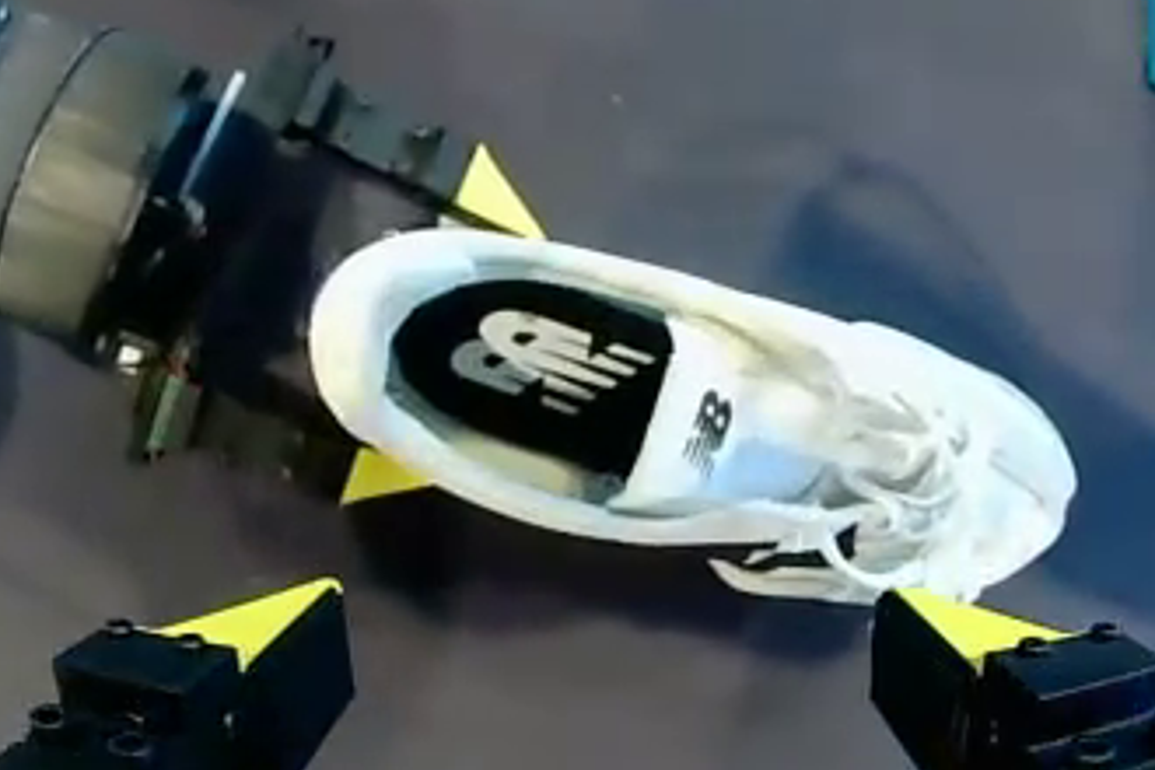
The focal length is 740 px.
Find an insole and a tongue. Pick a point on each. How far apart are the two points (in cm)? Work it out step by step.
Insole: at (547, 369), depth ~ 23.4 cm
Tongue: at (733, 432), depth ~ 18.7 cm
Difference across the image ~ 5.4 cm
Depth difference = 23.4 - 18.7 = 4.7 cm
Straight-line distance = sqrt(difference across the image**2 + depth difference**2) = sqrt(5.4**2 + 4.7**2) = 7.2 cm
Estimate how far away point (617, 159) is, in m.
0.277
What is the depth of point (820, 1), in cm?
29.1
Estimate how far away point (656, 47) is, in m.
0.278
